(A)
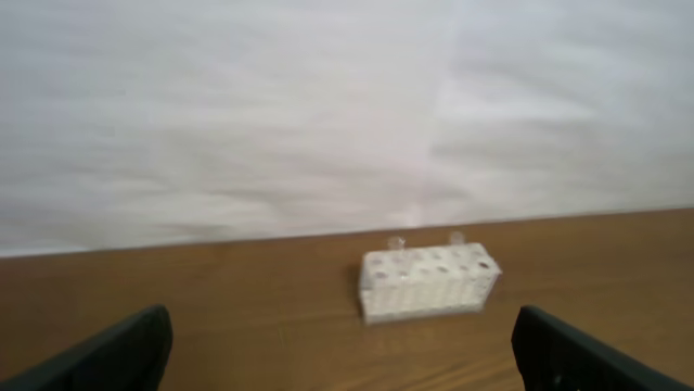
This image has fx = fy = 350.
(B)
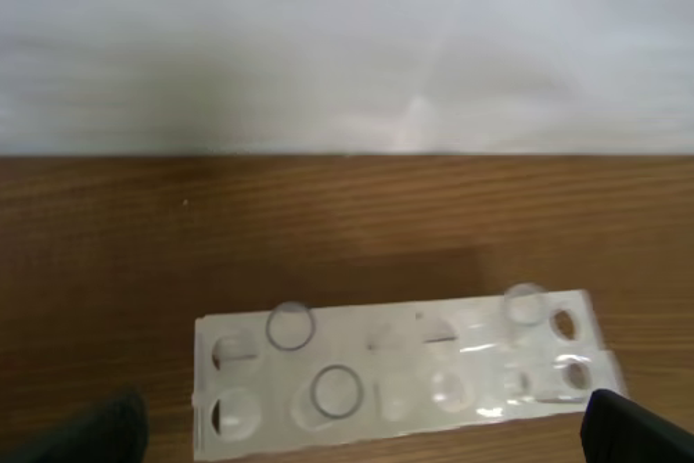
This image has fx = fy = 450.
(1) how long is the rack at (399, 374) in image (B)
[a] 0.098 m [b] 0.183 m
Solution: b
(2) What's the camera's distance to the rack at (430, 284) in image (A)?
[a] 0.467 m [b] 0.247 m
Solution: a
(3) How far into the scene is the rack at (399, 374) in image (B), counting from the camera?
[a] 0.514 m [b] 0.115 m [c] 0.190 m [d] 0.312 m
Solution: c
